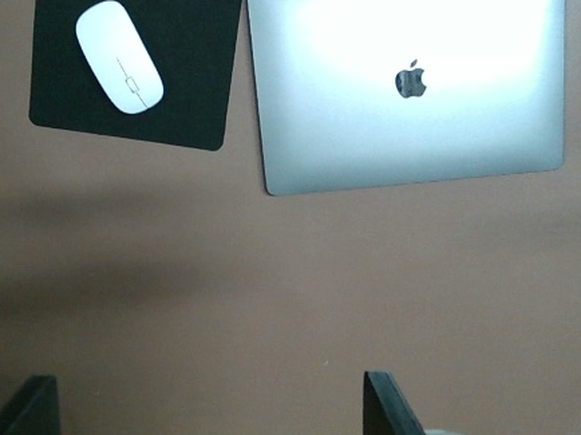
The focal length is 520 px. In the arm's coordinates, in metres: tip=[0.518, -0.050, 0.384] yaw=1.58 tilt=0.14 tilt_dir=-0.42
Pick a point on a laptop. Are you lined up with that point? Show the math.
Laptop: at (410, 75)
Where the gripper would land: (257, 170)
Gap right in the picture ≈ 0.152 m
Gap up in the picture ≈ 0.095 m
Picture right, in the arm's axes = (cos(yaw), sin(yaw)) = (cos(1.58), sin(1.58)) = (-0.009, 1.000)
Picture up, in the arm's axes = (-sin(yaw), cos(yaw)) = (-1.000, -0.009)
Move = gap right × picture right + gap up × picture up = 0.152 × (-0.009, 1.000) + 0.095 × (-1.000, -0.009) = (-0.096, 0.151) m
New position = tip + move = (0.518, -0.050) + (-0.096, 0.151) = (0.422, 0.101) m
Distance to move = √((-0.096)² + 0.151²) = 0.179 m
Lined up (within 0.02 m)? 0.179 ≥ 0.02, so no
